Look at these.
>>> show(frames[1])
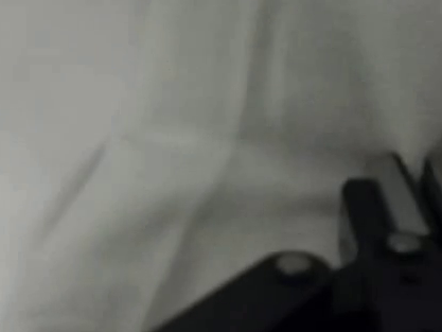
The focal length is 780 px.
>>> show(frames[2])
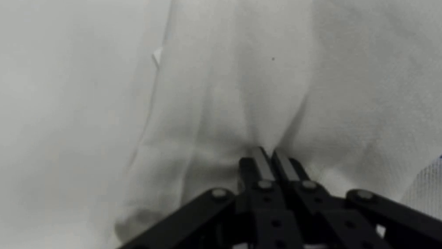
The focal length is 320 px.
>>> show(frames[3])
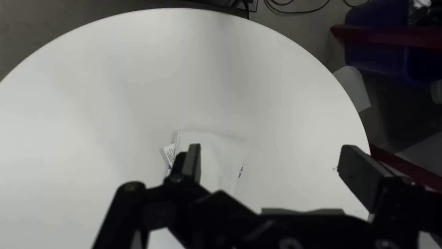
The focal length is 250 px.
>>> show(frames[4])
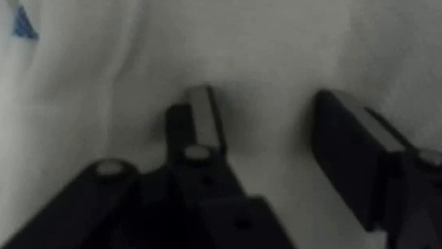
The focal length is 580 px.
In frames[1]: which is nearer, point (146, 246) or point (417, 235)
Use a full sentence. Comparing how far point (146, 246) and point (417, 235) are from the camera, the nearer is point (417, 235).
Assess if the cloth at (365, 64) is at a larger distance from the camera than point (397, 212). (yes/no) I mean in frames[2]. yes
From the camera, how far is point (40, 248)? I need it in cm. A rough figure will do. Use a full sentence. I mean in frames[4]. The camera depth at point (40, 248) is 10 centimeters.
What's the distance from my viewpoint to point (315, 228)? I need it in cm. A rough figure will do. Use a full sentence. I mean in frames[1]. The camera sees point (315, 228) at a depth of 17 centimeters.
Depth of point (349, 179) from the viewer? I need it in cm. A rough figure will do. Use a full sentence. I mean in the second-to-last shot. From the look of it, point (349, 179) is 15 centimeters from the camera.
